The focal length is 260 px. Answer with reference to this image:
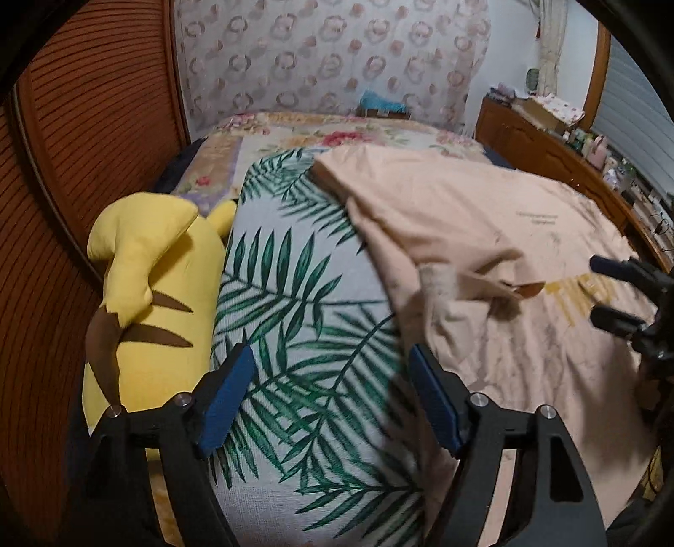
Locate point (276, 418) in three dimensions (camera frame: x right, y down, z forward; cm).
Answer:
(-2.6, 6.4, 11.0)

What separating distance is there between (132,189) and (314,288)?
2.429 feet

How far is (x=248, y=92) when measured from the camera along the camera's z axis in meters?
1.429

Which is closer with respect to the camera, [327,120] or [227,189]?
[227,189]

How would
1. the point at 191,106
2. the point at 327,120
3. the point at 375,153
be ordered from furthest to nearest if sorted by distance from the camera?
1. the point at 191,106
2. the point at 327,120
3. the point at 375,153

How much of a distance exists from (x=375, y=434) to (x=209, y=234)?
14.78 inches

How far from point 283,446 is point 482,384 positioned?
4.33 inches

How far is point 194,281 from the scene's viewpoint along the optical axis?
30.7 centimetres

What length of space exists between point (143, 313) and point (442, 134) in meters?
1.470

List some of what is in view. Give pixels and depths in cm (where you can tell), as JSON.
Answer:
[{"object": "yellow plush toy", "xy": [143, 269], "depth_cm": 22.9}, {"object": "wooden cabinet", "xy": [547, 152]}, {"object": "palm-leaf sheet", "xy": [294, 294], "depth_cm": 15.4}]

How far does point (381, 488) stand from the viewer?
0.090 meters

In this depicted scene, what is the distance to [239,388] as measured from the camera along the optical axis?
95 mm

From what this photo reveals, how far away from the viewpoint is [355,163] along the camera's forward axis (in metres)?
0.247

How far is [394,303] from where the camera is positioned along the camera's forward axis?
5.91 inches

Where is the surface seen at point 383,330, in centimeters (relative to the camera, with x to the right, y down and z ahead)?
(2.9, 2.7, 14.1)

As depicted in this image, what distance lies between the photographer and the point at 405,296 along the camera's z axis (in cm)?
14.8

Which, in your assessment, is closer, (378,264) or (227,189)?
(378,264)

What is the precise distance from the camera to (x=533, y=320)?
0.471 ft
